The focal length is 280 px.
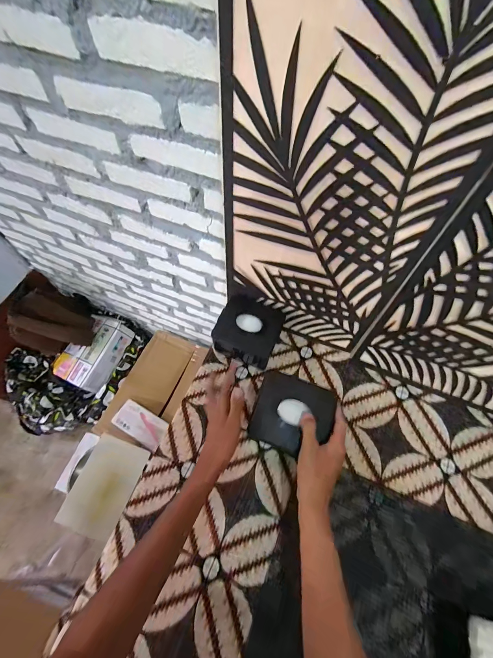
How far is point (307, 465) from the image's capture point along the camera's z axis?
0.388m

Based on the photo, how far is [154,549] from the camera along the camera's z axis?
0.350 m

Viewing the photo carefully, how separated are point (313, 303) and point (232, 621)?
1.716 ft

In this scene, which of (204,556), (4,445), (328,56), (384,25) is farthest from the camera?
(4,445)

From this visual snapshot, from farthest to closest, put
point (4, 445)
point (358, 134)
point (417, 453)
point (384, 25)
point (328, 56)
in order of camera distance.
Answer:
1. point (4, 445)
2. point (417, 453)
3. point (358, 134)
4. point (328, 56)
5. point (384, 25)

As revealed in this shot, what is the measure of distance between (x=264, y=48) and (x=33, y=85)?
0.431m

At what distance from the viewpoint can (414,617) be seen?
0.414 metres

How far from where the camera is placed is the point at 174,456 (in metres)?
0.516

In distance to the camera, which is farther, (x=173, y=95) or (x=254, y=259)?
(x=254, y=259)

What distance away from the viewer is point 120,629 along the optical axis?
0.309 m

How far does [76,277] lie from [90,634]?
108.5cm

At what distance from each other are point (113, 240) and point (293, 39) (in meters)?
0.638

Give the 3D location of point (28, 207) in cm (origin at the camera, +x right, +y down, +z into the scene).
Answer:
(-65.7, -36.7, 83.2)

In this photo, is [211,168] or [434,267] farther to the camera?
[211,168]

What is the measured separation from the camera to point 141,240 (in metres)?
0.708

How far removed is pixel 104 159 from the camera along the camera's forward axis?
20.97 inches

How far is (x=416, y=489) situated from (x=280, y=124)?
2.021 feet

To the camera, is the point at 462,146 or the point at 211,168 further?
the point at 211,168

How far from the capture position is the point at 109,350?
1.156 m

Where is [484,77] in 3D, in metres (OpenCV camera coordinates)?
(0.209, -0.220, 0.241)

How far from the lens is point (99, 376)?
1.157 metres

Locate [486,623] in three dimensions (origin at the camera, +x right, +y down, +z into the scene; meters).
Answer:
(0.298, 0.366, 0.343)

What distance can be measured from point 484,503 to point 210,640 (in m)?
0.501
